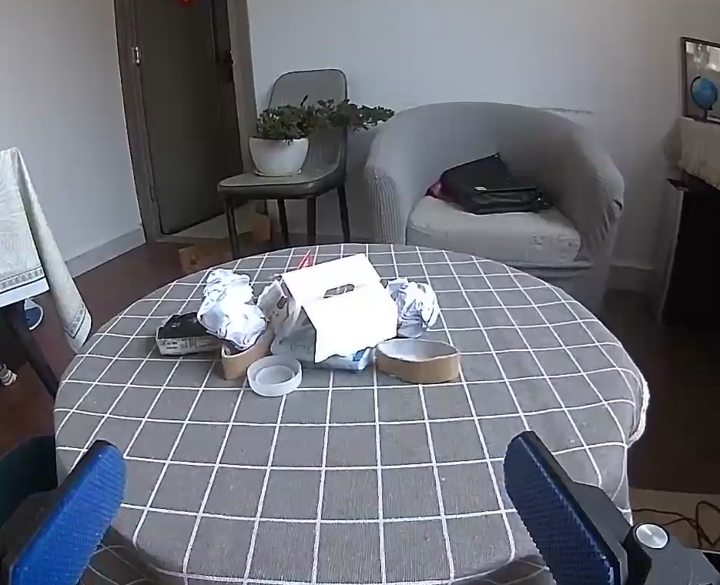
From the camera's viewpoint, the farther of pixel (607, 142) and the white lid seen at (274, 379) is pixel (607, 142).
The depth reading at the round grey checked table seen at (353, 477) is 10 inches.
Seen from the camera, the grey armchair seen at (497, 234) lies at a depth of 47 inches.
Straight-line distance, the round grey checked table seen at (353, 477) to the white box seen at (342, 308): 5 inches.
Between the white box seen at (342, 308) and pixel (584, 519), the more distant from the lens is the white box seen at (342, 308).
